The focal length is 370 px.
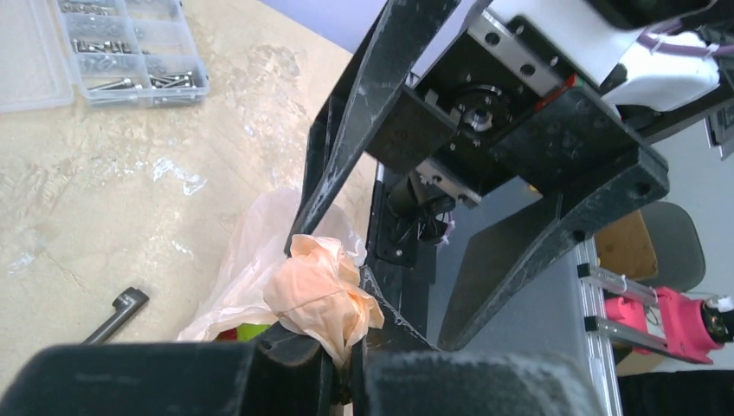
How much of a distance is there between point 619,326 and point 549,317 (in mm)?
201

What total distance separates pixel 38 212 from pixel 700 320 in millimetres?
1183

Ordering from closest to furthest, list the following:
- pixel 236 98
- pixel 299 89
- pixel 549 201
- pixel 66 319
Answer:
1. pixel 549 201
2. pixel 66 319
3. pixel 236 98
4. pixel 299 89

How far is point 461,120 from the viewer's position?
0.188 metres

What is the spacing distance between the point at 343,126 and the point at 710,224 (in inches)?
70.24

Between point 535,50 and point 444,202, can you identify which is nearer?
point 535,50

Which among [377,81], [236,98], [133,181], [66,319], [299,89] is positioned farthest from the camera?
[299,89]

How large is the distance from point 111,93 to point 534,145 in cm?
46.0

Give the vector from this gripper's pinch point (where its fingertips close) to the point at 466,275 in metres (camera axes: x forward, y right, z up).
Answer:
(0.052, 0.059, -0.010)

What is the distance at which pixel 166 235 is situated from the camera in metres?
0.417

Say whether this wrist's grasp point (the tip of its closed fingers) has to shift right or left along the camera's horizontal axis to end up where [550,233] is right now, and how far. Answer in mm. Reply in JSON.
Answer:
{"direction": "right", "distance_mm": 89}

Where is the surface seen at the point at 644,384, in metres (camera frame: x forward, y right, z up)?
(0.894, 0.660, -0.420)

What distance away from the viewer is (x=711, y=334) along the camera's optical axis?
2.672 feet

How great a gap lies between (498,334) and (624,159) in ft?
1.711

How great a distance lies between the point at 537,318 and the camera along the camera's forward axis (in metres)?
0.680

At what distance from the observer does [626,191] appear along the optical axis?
158 mm

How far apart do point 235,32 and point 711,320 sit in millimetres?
1123

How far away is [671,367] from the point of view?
3.519ft

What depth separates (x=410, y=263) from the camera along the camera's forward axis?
57.0 cm

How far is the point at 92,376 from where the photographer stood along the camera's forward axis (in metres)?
0.031

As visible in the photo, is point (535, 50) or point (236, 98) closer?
point (535, 50)

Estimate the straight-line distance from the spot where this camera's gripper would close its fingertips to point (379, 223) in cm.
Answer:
41.9

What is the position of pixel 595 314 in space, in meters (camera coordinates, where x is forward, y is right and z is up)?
(0.758, 0.459, -0.211)

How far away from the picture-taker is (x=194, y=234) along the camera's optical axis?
43.2 cm

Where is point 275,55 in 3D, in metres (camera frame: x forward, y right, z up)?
(0.588, -0.155, 0.246)

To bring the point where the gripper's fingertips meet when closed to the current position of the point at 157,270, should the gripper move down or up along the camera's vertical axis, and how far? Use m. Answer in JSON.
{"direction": "down", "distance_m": 0.040}
